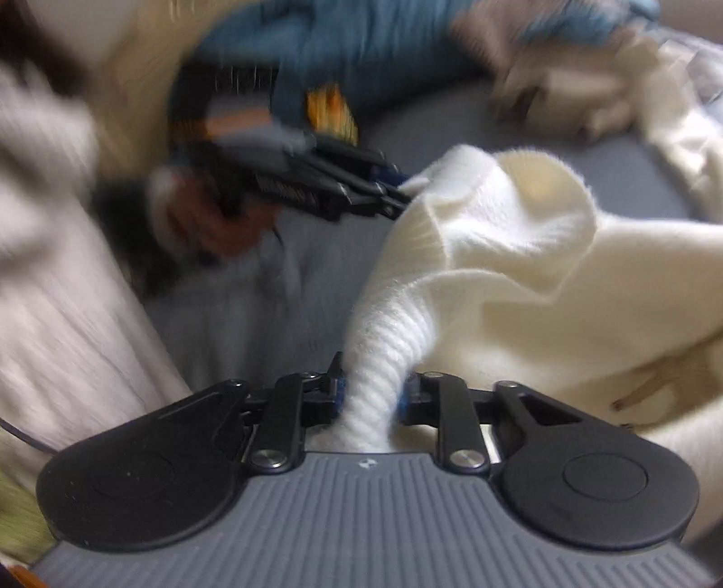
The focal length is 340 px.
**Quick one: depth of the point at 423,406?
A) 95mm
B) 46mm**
A)

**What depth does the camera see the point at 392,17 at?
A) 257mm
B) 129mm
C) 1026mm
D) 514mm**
D)

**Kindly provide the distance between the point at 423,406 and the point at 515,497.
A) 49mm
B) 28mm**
A)

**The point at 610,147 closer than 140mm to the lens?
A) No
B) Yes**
A)

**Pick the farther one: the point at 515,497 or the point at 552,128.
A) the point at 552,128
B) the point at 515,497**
A)

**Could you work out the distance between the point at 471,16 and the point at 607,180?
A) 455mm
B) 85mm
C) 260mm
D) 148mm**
A)

